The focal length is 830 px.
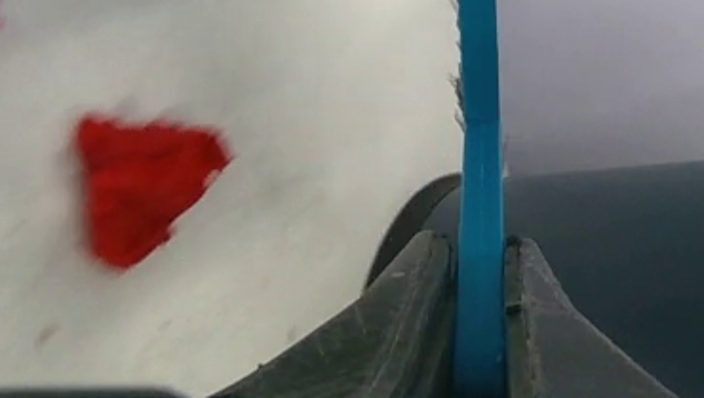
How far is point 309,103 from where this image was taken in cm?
35.9

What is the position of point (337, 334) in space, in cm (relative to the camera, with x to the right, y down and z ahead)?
(-0.1, 1.6, 9.8)

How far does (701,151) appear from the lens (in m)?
0.499

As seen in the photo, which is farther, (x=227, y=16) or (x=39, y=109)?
(x=227, y=16)

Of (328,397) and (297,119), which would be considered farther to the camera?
(297,119)

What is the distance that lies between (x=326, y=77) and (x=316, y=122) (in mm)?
22

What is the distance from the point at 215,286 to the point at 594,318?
5.69 inches

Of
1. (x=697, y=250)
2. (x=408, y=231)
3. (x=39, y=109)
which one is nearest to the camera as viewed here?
(x=39, y=109)

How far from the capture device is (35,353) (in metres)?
0.253

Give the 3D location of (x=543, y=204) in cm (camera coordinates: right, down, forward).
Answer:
(9.0, 0.3, 37.9)

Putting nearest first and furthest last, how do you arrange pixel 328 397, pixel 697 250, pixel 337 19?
1. pixel 328 397
2. pixel 697 250
3. pixel 337 19

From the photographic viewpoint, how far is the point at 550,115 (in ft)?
1.791

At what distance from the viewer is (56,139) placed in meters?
0.262

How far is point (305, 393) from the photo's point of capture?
0.080 m

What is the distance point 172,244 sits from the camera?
295 millimetres

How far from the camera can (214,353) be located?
12.07 inches

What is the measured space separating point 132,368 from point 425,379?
0.199 metres

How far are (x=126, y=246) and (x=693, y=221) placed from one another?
0.712 feet

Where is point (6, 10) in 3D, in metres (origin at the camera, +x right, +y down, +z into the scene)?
(-0.096, -0.054, 0.252)

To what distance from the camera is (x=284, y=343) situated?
336mm

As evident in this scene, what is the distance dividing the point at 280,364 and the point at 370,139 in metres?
0.305

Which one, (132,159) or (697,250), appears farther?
(697,250)
